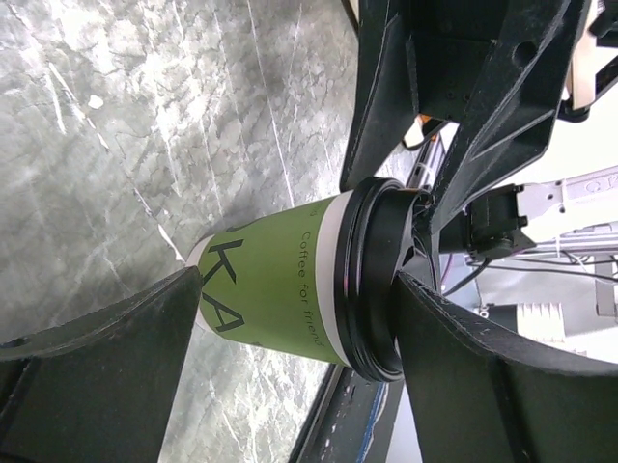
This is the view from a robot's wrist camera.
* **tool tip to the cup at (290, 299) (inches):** 0.4
